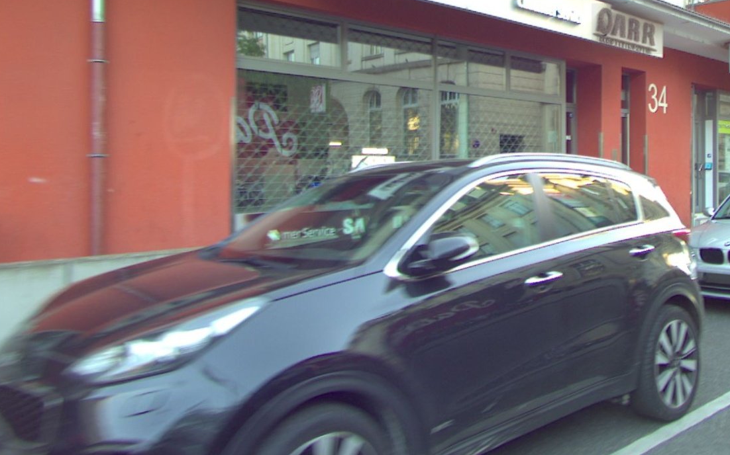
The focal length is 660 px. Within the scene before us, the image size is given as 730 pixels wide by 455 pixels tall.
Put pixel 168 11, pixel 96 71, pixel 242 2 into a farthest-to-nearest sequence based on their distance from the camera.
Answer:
pixel 242 2
pixel 168 11
pixel 96 71

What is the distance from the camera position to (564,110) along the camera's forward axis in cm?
1124

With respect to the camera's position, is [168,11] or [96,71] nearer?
[96,71]

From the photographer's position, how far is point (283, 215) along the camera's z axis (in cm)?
397

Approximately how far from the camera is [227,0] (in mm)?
7122

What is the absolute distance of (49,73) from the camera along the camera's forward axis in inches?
243

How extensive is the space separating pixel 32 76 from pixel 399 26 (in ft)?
15.0

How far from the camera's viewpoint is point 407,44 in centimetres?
1013

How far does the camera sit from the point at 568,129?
1241cm

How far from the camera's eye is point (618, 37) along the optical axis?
32.3 ft

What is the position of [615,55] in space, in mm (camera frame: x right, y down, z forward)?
(4761, -3130, 11943)

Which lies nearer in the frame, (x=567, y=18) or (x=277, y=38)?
(x=567, y=18)

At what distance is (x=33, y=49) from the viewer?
6.09 metres

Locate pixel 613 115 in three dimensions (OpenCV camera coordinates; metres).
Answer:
(4.73, -2.03, 12.02)

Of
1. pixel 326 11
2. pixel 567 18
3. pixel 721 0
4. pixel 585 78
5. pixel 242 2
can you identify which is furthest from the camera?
pixel 721 0

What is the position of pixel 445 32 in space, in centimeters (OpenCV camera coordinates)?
(118, -274, 933)

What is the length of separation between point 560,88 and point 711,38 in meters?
4.32

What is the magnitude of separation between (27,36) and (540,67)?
9.31m

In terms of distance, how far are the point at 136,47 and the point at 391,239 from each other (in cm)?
361

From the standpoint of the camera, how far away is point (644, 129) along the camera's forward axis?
12889 mm

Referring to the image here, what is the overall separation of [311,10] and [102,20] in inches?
101

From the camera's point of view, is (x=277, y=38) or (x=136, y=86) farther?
(x=277, y=38)

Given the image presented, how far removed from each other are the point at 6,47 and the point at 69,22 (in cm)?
58
